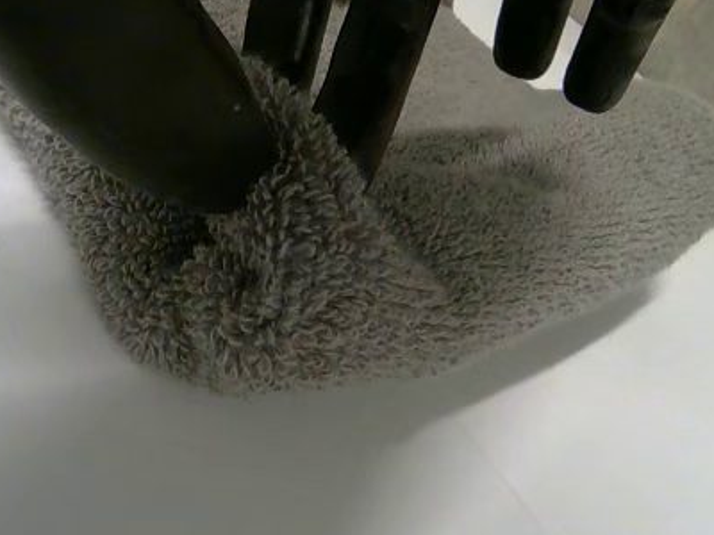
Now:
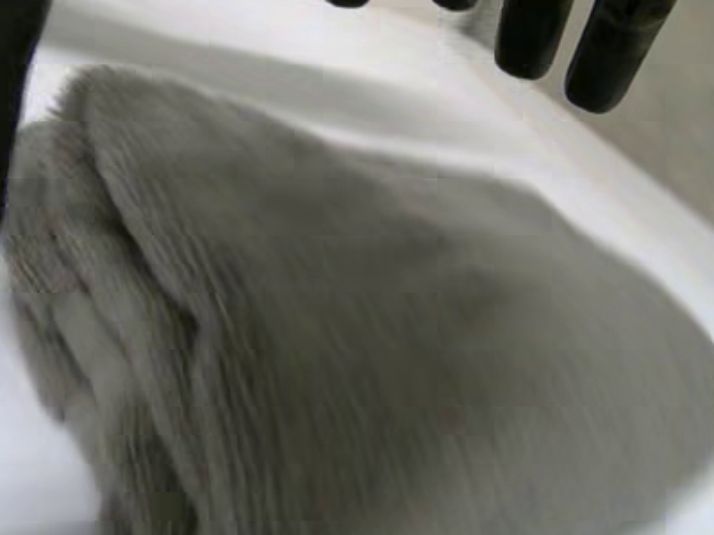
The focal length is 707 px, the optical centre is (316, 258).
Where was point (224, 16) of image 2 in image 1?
out of view
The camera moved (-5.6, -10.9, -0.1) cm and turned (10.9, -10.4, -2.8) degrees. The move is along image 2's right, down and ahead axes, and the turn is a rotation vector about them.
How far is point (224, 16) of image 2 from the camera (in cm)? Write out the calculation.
Same point in image 1: out of view, so can't triangulate
Depth by eye ≈ 53.6 cm
